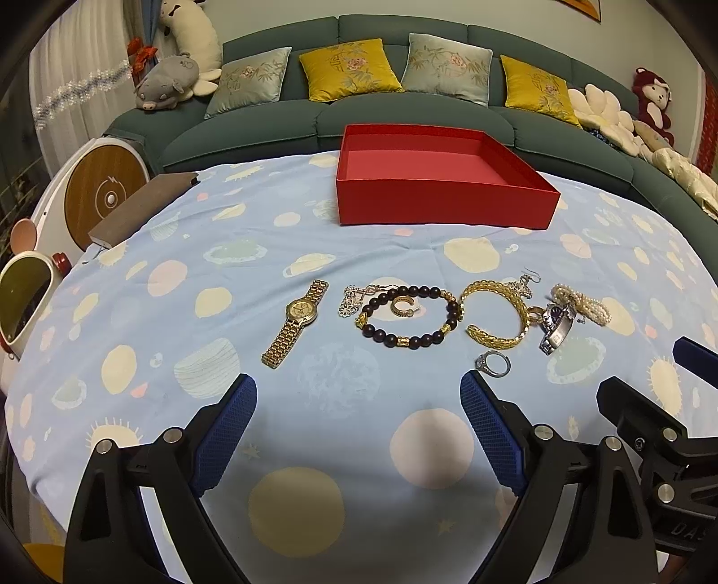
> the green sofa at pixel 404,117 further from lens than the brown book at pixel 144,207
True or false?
true
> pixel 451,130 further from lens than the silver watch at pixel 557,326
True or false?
true
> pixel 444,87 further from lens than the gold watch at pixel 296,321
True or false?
true
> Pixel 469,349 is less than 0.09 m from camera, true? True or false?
false
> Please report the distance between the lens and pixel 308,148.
854 mm
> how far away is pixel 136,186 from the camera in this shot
793 mm
